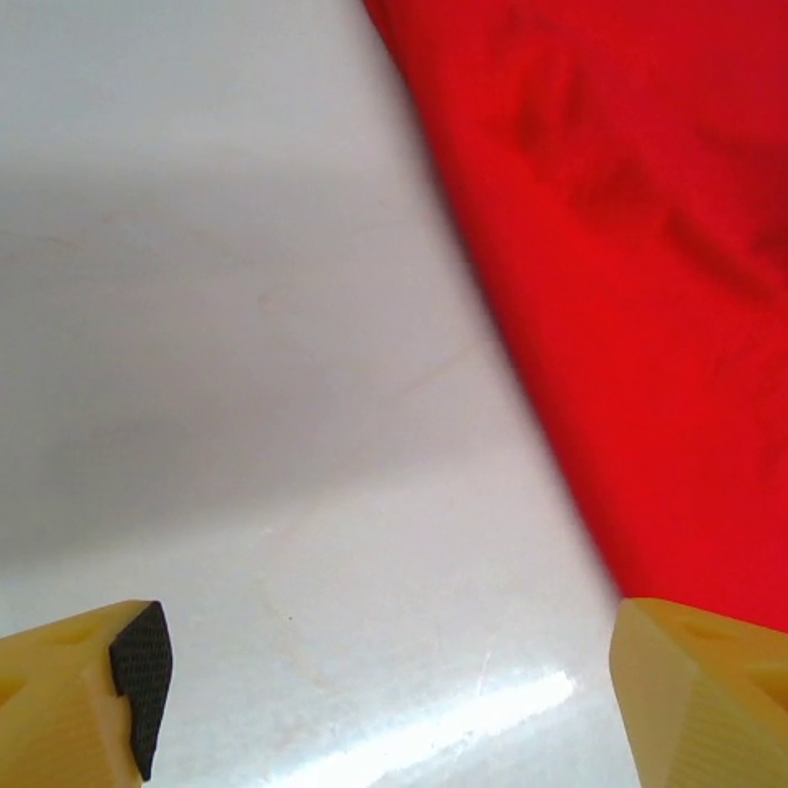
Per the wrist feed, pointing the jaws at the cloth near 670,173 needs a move up.
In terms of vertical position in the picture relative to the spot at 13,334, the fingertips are further down.
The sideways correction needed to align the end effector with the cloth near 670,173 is 0.09 m right.
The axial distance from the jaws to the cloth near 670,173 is 0.16 m.
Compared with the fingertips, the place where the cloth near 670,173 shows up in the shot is higher.
